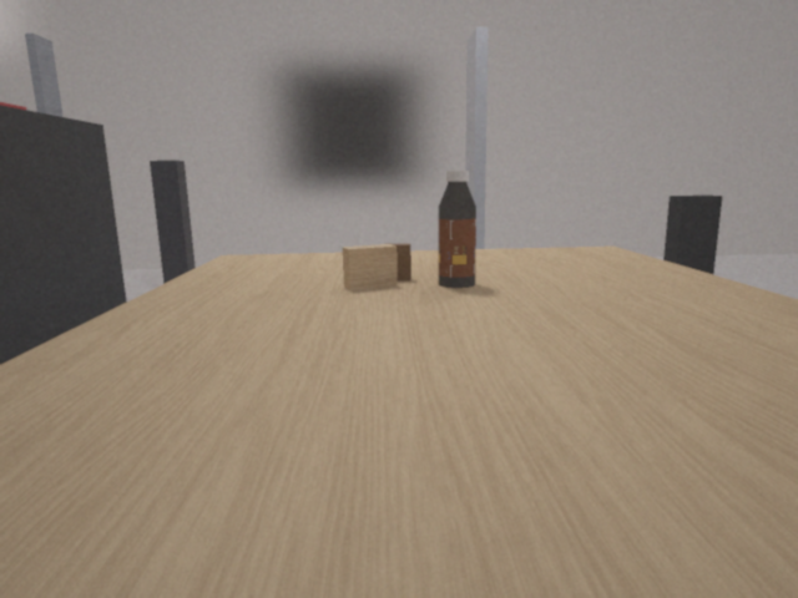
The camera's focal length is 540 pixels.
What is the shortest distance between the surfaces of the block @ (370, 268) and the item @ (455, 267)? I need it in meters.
0.06
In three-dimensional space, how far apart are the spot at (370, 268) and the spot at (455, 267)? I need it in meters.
0.11
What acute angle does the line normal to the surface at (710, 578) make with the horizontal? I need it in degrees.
90
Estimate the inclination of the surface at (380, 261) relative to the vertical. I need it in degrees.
0
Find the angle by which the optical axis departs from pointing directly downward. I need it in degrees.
77
